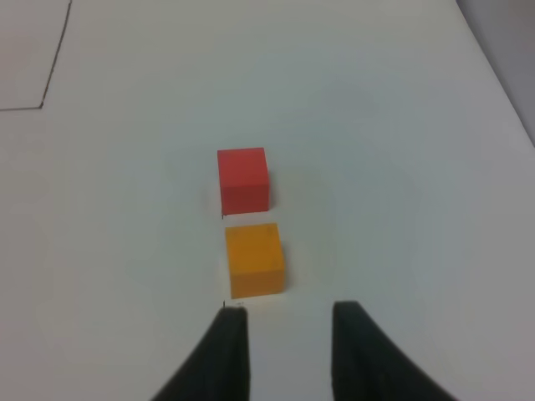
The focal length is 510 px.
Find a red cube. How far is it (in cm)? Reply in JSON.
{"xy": [243, 177], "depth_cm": 40.4}
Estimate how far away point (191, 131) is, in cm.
49.2
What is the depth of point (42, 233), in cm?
41.0
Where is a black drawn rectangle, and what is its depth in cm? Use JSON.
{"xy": [46, 83], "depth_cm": 52.4}
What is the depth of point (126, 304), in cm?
37.4
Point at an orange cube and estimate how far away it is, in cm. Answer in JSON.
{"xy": [255, 260], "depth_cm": 36.0}
